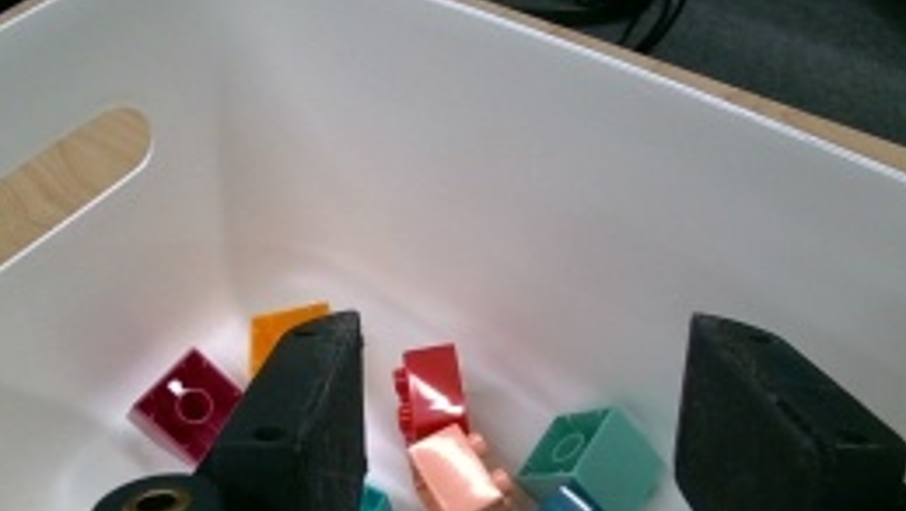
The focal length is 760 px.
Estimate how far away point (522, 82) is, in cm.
20.1
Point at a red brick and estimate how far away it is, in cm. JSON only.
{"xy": [432, 390], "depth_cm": 26.3}
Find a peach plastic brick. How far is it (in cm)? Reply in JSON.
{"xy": [466, 488], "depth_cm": 24.2}
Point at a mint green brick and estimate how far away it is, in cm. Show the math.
Location: (596, 456)
Edge pixels: (544, 435), (656, 492)
Apparent size = sqrt((656 - 544)^2 + (492 - 435)^2) = 126 px
Physical size: about 4.3 cm
Depth = focal length * physical size / apparent size = 760 * 4.3 / 126 = 25.9 cm
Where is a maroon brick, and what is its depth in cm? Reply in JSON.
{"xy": [187, 404], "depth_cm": 27.6}
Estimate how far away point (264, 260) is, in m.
0.325
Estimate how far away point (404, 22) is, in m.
0.215
